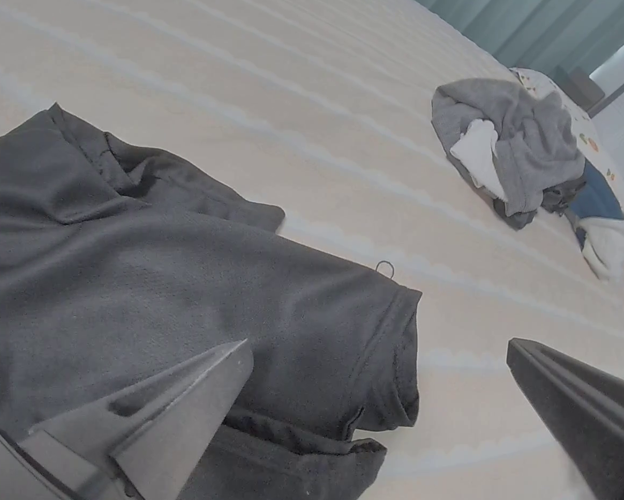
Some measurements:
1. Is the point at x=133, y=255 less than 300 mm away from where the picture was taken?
yes
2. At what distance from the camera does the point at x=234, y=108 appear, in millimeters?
225 mm
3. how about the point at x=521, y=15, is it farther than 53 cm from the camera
yes
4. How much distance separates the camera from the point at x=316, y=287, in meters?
0.175 m
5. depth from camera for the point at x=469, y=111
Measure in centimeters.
31.2 cm
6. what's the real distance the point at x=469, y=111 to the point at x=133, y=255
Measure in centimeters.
40.3 cm
